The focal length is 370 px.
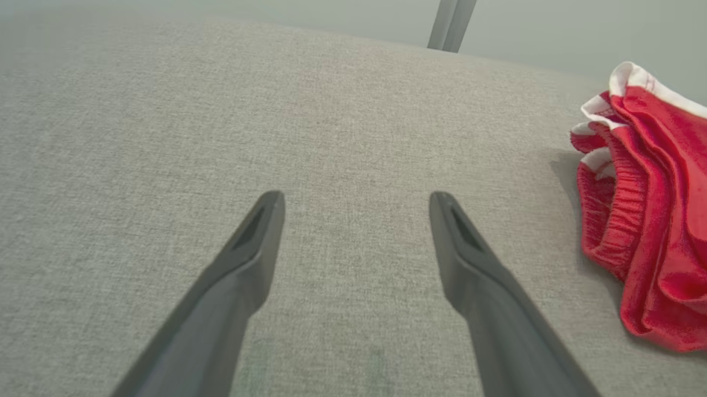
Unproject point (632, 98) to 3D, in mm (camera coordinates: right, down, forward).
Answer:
(162, -58, 207)

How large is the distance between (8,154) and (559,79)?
44.4 cm

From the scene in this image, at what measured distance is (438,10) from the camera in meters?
0.610

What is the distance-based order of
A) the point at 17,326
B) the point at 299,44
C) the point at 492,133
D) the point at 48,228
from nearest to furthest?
the point at 17,326 → the point at 48,228 → the point at 492,133 → the point at 299,44

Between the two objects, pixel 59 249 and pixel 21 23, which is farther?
pixel 21 23

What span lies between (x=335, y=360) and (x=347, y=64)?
245 mm

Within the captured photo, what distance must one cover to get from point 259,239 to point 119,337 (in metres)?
0.090

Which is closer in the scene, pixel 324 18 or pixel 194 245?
pixel 194 245

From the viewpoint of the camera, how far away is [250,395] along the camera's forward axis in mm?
131

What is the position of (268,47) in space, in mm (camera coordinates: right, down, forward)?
(-74, -134, 313)

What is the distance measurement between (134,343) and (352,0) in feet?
1.978

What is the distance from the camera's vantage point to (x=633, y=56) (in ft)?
2.199

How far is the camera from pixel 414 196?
208mm

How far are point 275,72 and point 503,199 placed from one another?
19.0cm

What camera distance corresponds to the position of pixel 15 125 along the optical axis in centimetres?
19.4

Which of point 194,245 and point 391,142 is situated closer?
point 194,245

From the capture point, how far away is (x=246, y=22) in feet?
1.144

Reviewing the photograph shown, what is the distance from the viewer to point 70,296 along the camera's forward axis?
0.139 metres

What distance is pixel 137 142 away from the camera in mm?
199

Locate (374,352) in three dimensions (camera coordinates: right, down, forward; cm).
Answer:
(0.9, 6.1, 14.8)

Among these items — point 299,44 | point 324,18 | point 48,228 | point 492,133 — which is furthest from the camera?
point 324,18

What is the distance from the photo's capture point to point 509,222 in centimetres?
20.7

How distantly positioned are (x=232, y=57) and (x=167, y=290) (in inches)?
8.12
